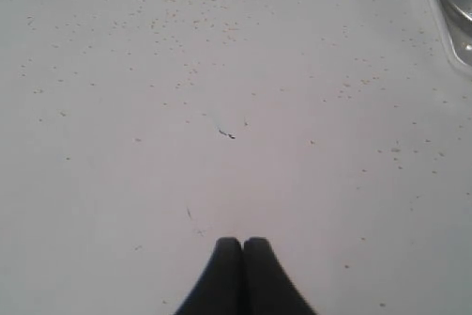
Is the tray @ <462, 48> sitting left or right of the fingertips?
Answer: My answer: right.
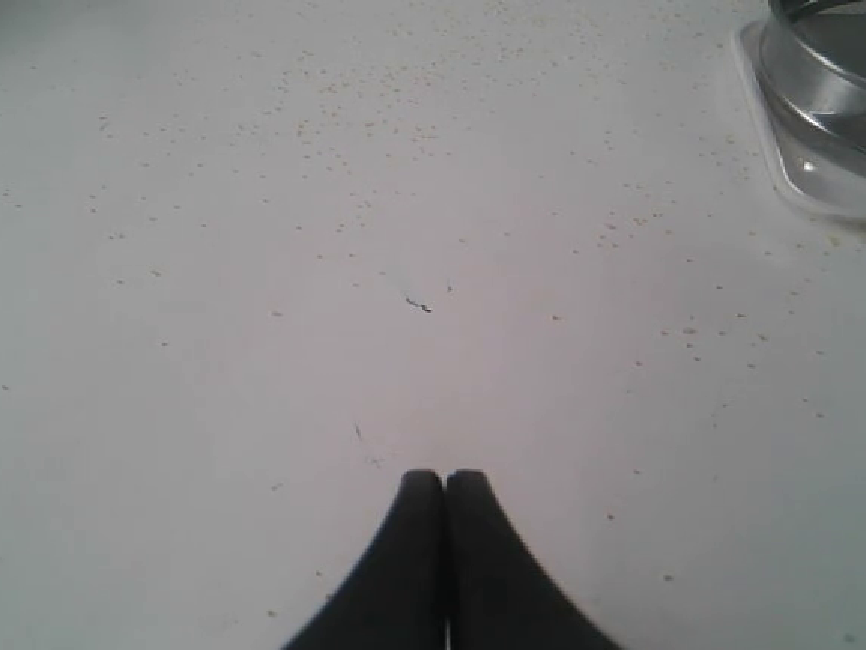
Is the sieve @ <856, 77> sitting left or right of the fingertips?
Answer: My answer: right.
